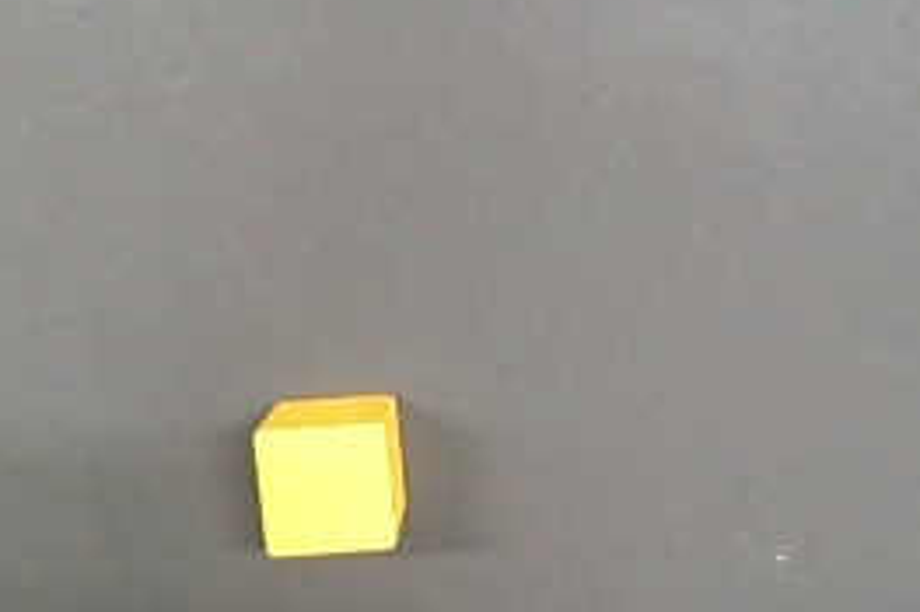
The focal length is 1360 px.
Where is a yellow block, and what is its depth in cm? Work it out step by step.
Position in the image: (327, 456)
Endpoints: (325, 401), (335, 555)
Size in pixels = sqrt((335 - 325)^2 + (555 - 401)^2) = 154 px
True size: about 6.0 cm
Distance from the camera = focal length * true size / size in pixels = 1360 * 6.0 / 154 = 53.0 cm
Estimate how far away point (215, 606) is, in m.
0.574
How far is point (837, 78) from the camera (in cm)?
52.7
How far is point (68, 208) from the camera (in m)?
0.547
